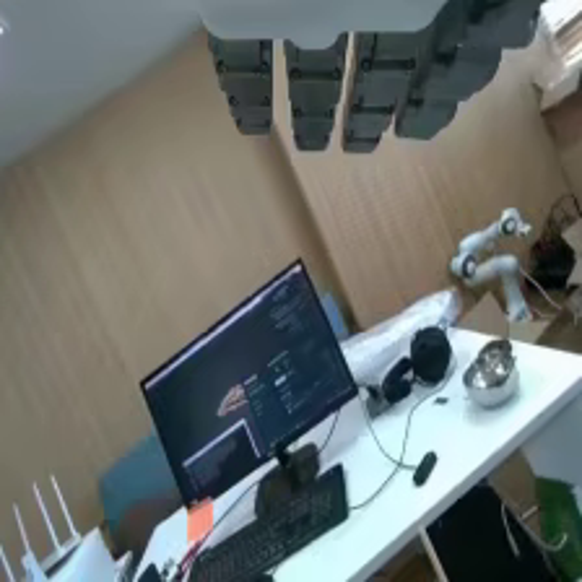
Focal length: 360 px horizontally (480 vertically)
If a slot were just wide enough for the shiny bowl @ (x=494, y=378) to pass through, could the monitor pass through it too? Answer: no
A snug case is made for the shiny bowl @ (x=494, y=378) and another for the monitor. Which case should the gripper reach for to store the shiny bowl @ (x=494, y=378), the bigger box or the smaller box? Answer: the smaller box
